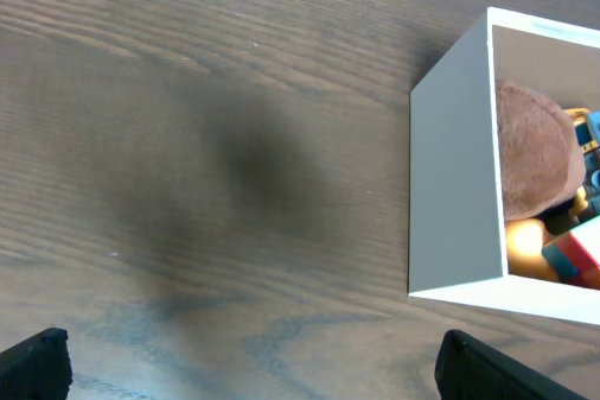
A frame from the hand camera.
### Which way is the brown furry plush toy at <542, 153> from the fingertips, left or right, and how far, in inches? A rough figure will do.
Probably 8 in to the right.

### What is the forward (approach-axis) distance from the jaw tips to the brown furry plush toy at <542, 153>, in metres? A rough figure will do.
Looks like 0.17 m.

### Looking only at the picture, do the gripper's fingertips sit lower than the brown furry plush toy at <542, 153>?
Yes.

